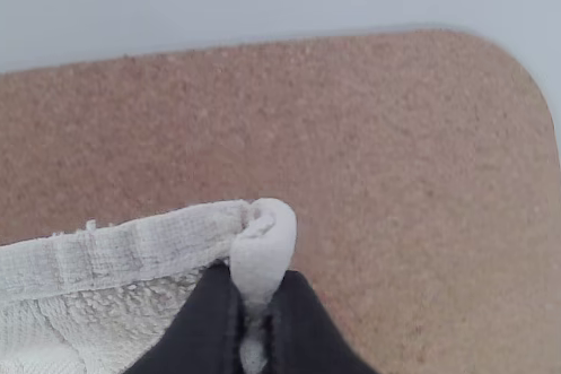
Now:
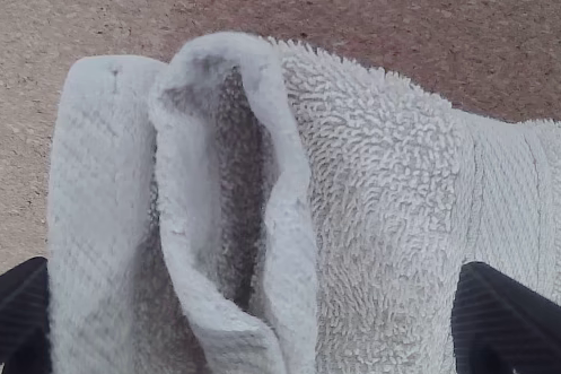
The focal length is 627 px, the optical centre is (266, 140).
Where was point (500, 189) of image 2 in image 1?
out of view
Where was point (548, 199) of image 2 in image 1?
out of view
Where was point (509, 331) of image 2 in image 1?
on the gripper
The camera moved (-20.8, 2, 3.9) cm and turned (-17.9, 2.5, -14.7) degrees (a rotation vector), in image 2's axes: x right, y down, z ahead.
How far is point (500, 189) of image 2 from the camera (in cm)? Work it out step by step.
Same point in image 1: out of view, so can't triangulate
Depth by eye ≈ 15.5 cm
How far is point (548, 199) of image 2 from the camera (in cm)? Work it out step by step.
Same point in image 1: out of view, so can't triangulate
Depth by eye ≈ 15.8 cm
